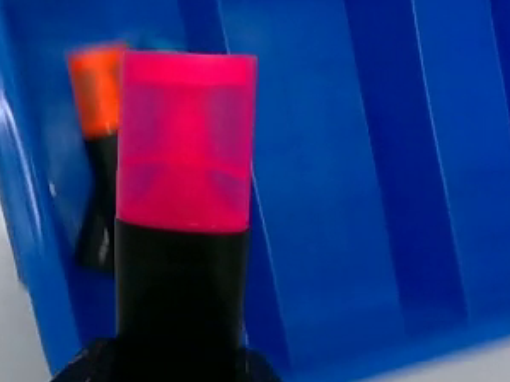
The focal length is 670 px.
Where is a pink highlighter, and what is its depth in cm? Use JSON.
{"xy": [188, 104], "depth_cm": 12.1}
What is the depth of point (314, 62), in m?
0.327
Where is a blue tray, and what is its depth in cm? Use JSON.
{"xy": [502, 142], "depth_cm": 35.2}
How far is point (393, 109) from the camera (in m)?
0.309
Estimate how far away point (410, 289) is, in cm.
32.9
